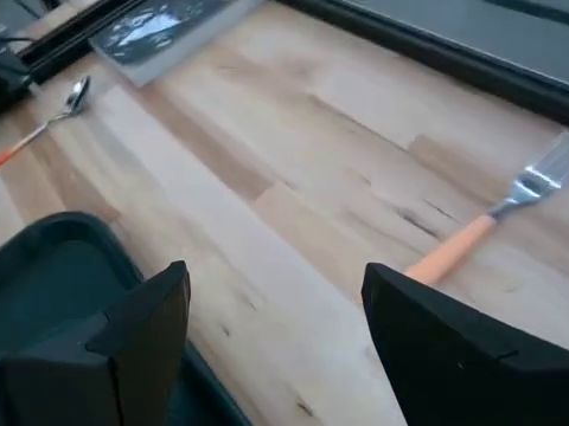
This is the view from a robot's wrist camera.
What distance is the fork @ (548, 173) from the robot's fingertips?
approx 11.5 inches

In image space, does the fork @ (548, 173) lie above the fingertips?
yes

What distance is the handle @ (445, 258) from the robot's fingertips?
approx 8.1 inches

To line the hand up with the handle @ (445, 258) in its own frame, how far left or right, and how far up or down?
5.1 inches right; 2.6 inches down

